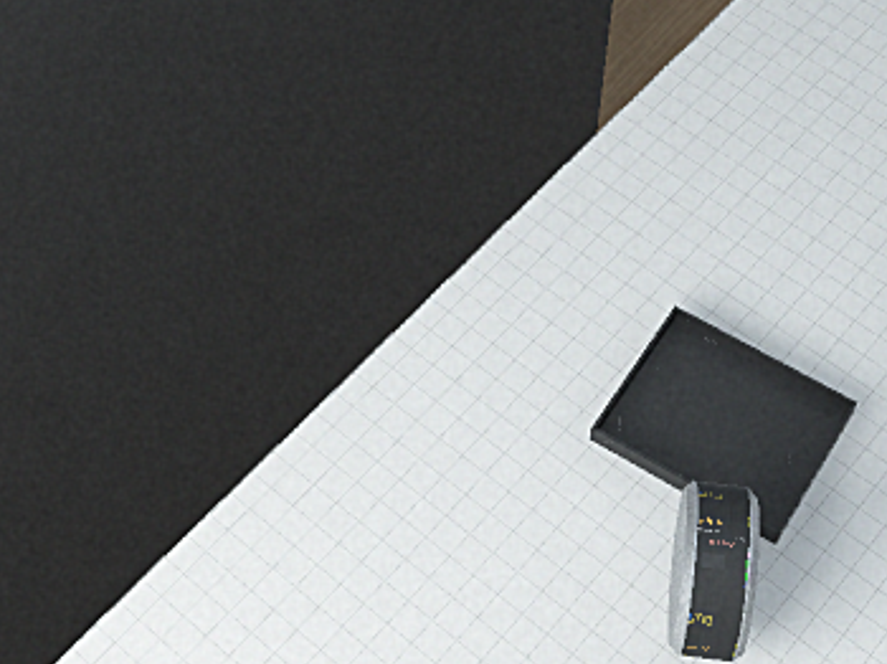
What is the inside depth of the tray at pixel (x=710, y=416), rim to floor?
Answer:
Around 0.011 m.
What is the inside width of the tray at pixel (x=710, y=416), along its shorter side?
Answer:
Around 0.090 m.
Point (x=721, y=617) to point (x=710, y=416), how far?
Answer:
Around 0.158 m.
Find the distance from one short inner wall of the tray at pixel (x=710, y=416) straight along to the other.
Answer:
Around 0.109 m.
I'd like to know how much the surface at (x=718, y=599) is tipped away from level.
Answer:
Around 43°.
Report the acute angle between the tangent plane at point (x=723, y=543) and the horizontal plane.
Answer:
Around 7°.
